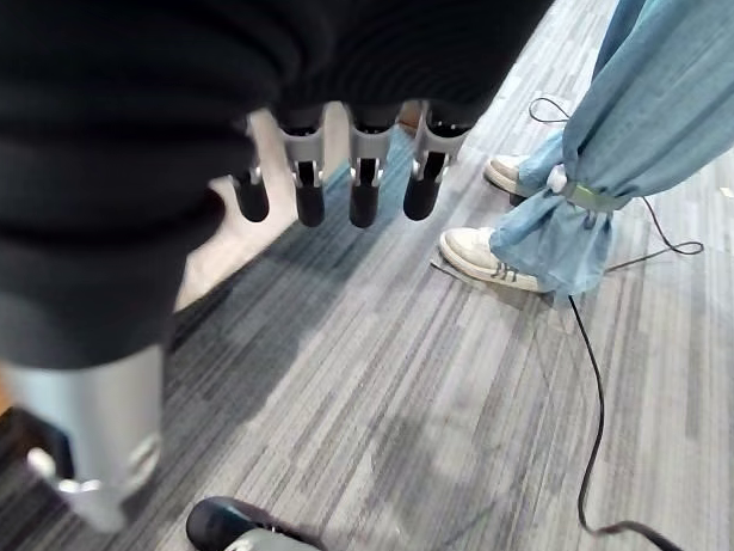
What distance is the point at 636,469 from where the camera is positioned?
2.033 feet

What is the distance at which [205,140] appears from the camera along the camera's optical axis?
64mm

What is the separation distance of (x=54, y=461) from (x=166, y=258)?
53 millimetres

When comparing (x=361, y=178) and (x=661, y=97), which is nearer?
(x=361, y=178)

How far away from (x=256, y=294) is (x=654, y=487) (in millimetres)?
769

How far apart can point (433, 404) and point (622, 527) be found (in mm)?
324

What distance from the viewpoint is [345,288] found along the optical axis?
0.786 meters

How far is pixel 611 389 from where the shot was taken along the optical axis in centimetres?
71.4

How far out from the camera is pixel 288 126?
136 mm

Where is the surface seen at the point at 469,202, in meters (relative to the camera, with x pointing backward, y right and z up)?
(-1.043, 0.280, 0.198)

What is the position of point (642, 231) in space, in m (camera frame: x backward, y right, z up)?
(-1.055, 0.753, 0.119)

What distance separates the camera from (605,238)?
29.30 inches

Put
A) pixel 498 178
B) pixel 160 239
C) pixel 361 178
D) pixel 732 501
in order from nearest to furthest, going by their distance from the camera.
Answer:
pixel 160 239
pixel 361 178
pixel 732 501
pixel 498 178

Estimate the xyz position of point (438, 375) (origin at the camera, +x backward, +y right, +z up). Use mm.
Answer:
(-683, 131, -185)

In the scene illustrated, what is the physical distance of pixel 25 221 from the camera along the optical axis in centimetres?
5.4

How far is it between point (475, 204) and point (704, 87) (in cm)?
57.0

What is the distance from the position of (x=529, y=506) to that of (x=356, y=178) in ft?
1.996

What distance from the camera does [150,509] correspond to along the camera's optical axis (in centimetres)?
49.6

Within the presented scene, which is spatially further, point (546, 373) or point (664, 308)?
point (664, 308)

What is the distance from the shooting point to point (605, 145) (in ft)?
1.967

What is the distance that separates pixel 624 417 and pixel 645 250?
0.521 metres

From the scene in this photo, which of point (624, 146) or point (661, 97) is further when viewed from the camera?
point (624, 146)

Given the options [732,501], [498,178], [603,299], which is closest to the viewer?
[732,501]
